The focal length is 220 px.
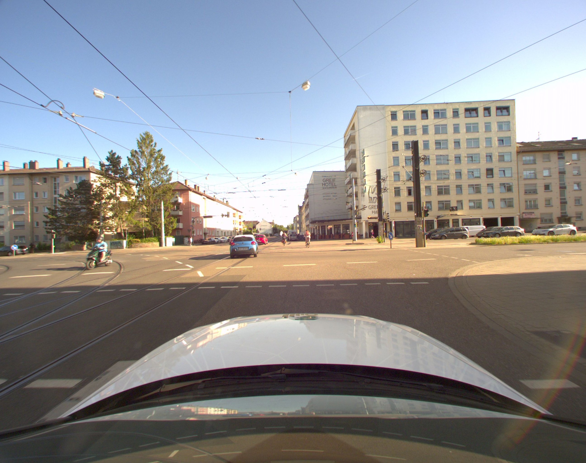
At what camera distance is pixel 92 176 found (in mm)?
42085

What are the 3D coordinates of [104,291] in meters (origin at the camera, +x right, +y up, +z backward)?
(-5.29, -1.67, -6.02)

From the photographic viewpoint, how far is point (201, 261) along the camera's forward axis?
12771 millimetres

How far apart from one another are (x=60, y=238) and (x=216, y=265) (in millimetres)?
51044

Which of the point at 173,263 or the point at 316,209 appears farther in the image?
the point at 316,209

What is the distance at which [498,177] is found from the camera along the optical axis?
40.1 metres

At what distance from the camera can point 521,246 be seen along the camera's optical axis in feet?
47.9

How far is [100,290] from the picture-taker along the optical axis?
622 centimetres

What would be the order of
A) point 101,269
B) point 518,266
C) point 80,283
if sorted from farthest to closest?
point 101,269 → point 518,266 → point 80,283

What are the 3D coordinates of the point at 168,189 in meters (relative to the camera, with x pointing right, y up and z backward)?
(-22.12, 6.96, -37.69)

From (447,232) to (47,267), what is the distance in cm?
3669

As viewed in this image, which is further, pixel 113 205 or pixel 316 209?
pixel 316 209

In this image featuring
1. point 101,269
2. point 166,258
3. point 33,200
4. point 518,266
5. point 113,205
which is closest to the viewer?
point 518,266

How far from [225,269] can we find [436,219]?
42.7 m

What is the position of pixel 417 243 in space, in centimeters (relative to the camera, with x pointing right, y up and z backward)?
(932, -102, -1701)

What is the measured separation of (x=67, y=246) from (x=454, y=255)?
53298mm

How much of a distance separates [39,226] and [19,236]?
4869 mm

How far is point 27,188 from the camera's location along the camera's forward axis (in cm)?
4174

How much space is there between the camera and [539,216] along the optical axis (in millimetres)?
40416

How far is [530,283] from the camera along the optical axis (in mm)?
5537

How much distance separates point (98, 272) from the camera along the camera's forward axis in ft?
31.4

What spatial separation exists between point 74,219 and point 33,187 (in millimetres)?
13610

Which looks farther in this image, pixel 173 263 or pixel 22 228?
pixel 22 228
